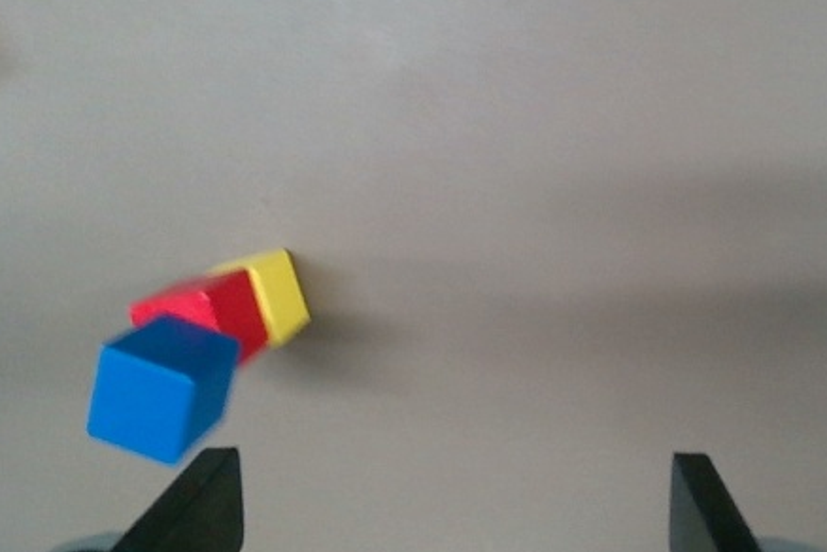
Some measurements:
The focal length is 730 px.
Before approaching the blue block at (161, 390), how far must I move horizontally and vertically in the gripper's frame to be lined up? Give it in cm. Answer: left 15.4 cm, down 4.8 cm
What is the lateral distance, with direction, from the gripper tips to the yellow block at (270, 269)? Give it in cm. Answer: left 13.6 cm
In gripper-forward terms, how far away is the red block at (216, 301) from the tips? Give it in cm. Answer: 22.8 cm
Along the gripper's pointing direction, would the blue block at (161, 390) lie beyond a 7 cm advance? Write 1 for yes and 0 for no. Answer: 1
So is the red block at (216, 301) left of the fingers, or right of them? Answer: left
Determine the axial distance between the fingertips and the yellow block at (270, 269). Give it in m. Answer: 0.290 m
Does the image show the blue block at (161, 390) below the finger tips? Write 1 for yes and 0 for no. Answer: 0
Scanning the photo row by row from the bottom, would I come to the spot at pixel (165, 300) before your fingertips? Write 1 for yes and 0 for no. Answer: 0
